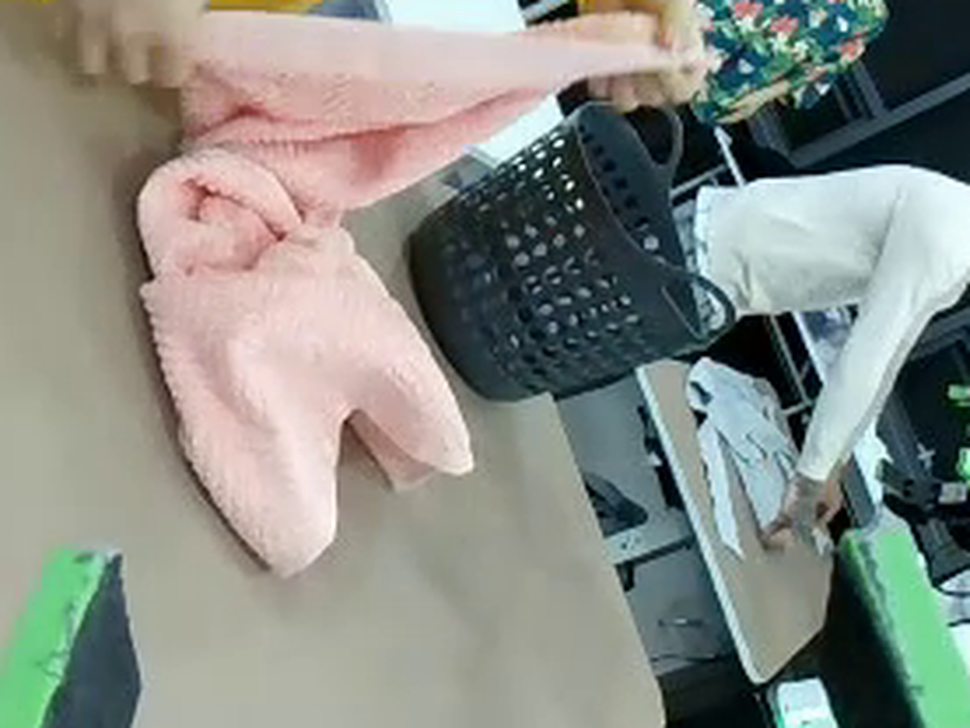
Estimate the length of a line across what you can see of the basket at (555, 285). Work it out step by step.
True size ≈ 22.0 cm
Edges: (526, 147), (605, 383)
Size in pixels = √((605 − 526)² + (383 − 147)²) = 249 px
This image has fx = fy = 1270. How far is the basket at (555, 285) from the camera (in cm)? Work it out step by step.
Distance from the camera = focal length × true size ÷ size in pixels = 1270 × 22.0 ÷ 249 = 112.2 cm
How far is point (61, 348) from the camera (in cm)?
65.1
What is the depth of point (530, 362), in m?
1.107
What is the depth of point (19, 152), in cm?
68.7
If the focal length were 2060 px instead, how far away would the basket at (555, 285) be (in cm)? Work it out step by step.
Distance from the camera = focal length × true size ÷ size in pixels = 2060 × 22.0 ÷ 249 = 182.0 cm
